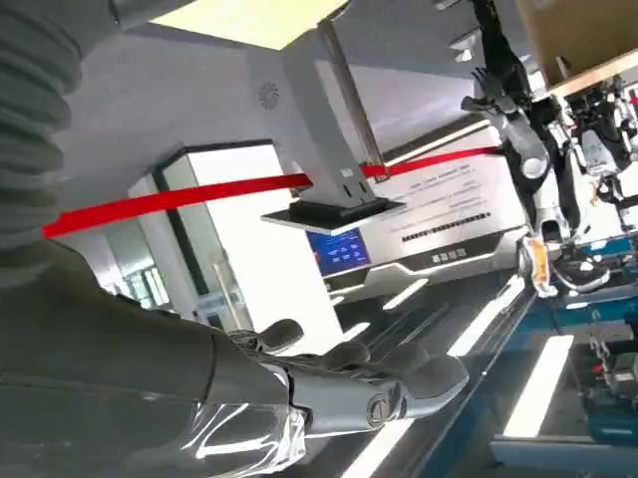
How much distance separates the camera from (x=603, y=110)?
3625 millimetres

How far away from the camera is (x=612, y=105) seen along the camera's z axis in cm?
356.6

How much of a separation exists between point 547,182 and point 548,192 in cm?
4.1

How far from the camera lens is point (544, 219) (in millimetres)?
1710

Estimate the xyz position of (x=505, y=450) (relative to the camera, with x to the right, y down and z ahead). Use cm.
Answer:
(107.3, 121.7, 237.3)

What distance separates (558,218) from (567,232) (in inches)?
2.91

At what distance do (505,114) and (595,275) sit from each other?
0.86m

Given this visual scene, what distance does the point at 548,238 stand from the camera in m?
1.73

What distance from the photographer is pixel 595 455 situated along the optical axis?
79.83 inches

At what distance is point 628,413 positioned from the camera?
72.01 inches

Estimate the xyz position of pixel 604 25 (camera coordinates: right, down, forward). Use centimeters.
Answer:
(147.5, -110.8, 210.9)

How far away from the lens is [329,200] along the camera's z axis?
1488 mm

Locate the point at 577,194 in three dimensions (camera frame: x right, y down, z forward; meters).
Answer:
(1.128, -0.194, 1.792)

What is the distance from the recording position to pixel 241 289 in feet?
11.53

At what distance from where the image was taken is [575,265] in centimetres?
191.9
